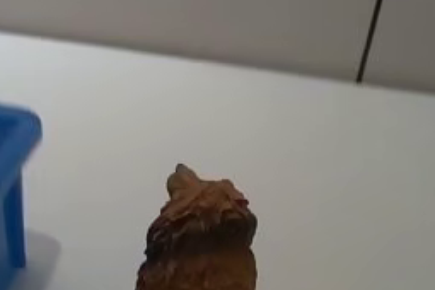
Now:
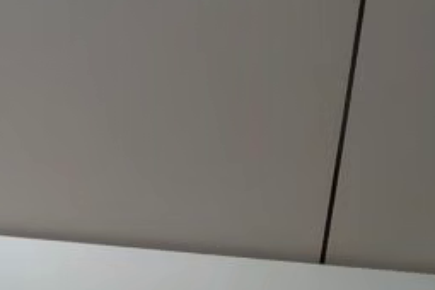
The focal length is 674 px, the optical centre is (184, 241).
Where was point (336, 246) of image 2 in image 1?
[377, 63]
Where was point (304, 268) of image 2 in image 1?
[338, 88]
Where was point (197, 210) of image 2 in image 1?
[225, 14]
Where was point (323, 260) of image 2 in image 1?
[360, 78]
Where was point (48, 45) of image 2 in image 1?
out of view
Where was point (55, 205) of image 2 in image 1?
[68, 2]
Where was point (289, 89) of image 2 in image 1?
out of view
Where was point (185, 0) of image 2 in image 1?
out of view
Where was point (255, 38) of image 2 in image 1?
out of view
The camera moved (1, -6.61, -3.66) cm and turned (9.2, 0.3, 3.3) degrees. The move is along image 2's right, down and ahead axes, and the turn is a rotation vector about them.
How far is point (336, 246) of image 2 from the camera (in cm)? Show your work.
In image 1: (377, 63)
Lens distortion: small
Corrected for the turn = (377, 63) rotated by (-9.2, -0.3, -3.3) degrees = (360, 165)
Parallax in y = 165 − 246 = -81 px
Pixels from centre = 165 − 241 = -76 px
Depth = (focal length × move down − pixels from centre × move ahead) / parallax = (674 × (-6.61) − (-76) × (-3.66)) / (-81) = (-4455.14 − 278.16) / (-81) = -4733.3 / (-81) = 58.4 cm
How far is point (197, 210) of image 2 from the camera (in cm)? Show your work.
In image 1: (225, 14)
Lens distortion: small
Corrected for the turn = (225, 14) rotated by (-9.2, -0.3, -3.3) degrees = (210, 127)
Parallax in y = 127 − 210 = -83 px
Pixels from centre = 127 − 241 = -114 px
Depth = (focal length × move down − pixels from centre × move ahead) / parallax = (674 × (-6.61) − (-114) × (-3.66)) / (-83) = (-4455.14 − 417.24) / (-83) = -4872.38 / (-83) = 58.7 cm
